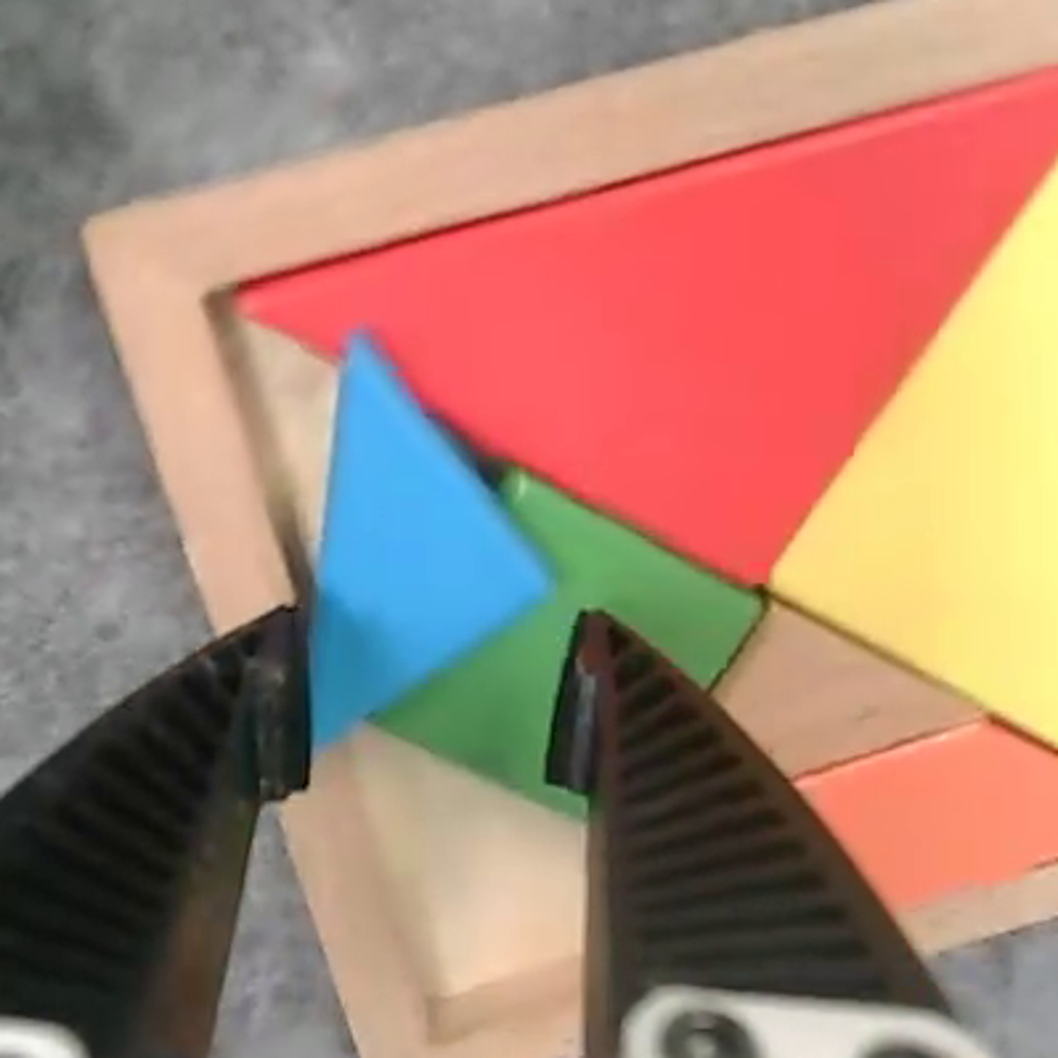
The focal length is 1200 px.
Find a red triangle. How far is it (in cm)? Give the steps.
Location: (680, 343)
Edges: (678, 171), (780, 552)
Size in the image = √((780 - 678)² + (552 - 171)²) = 394 px
Real size ≈ 4.8 cm
Depth = focal length × real size / size in the image = 1200 × 4.8 / 394 = 14.6 cm
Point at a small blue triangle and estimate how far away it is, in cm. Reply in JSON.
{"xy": [425, 568], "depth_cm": 13.2}
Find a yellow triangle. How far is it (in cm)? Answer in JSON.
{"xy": [985, 542], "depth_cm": 14.9}
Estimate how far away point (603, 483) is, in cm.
13.8
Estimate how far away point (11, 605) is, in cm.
14.5
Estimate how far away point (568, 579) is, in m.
0.14
